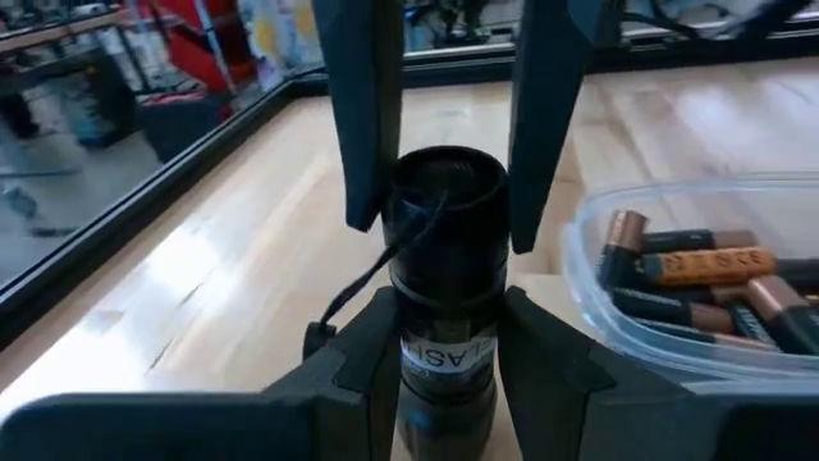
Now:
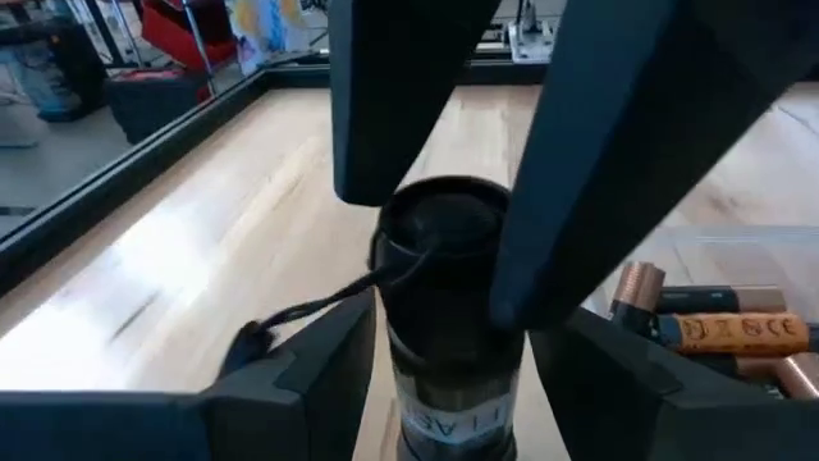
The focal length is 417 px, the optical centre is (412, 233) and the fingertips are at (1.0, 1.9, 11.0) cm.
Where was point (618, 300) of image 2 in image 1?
[609, 243]
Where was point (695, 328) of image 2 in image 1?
[674, 262]
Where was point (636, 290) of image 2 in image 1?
[623, 233]
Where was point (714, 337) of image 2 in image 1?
[691, 269]
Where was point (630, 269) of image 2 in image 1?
[617, 216]
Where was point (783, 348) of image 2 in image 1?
[751, 274]
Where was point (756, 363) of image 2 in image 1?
[729, 291]
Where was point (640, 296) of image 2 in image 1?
[626, 238]
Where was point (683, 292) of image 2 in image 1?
[667, 236]
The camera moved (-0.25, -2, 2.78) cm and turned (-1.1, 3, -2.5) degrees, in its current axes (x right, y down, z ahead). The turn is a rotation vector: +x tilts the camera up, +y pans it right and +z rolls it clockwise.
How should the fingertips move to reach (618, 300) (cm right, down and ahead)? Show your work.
In image 1: (609, 243)
Lens distortion: small
Corrected for the turn = (609, 243) rotated by (1.1, -3, 2.5) degrees = (582, 243)
Disparity in y = 243 − 300 = -57 px
Pixels from centre = 243 − 233 = 10 px
Depth = (focal length × move down − pixels from centre × move ahead) / disparity = (417 × (-2) − 10 × 2.78) / (-57) = (-834 − 27.8) / (-57) = -861.8 / (-57) = 15.1 cm
Right of the camera = (x − centre x) × depth / focal length = (618 − 412) × 15.1 / 417 = 7.5 cm
Down from the camera = (y − centre y) × depth / focal length = (300 − 233) × 15.1 / 417 = 2.4 cm
From the fingertips = (right, down, depth) − fingertips = (7.5, 2.4, 15.1) − (1.0, 1.9, 11.0) = (6.5, 0.5, 4.1) cm
Is that point where the fingertips would close? no
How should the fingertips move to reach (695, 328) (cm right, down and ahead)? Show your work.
In image 1: (674, 262)
Lens distortion: small
Corrected for the turn = (674, 262) rotated by (1.1, -3, 2.5) degrees = (643, 264)
Disparity in y = 264 − 328 = -64 px
Pixels from centre = 264 − 233 = 31 px
Depth = (focal length × move down − pixels from centre × move ahead) / disparity = (417 × (-2) − 31 × 2.78) / (-64) = (-834 − 86.18) / (-64) = -920.18 / (-64) = 14.4 cm
Right of the camera = (x − centre x) × depth / focal length = (695 − 412) × 14.4 / 417 = 9.8 cm
Down from the camera = (y − centre y) × depth / focal length = (328 − 233) × 14.4 / 417 = 3.3 cm
From the fingertips = (right, down, depth) − fingertips = (9.8, 3.3, 14.4) − (1.0, 1.9, 11.0) = (8.8, 1.4, 3.4) cm
Is that point where the fingertips would close? no
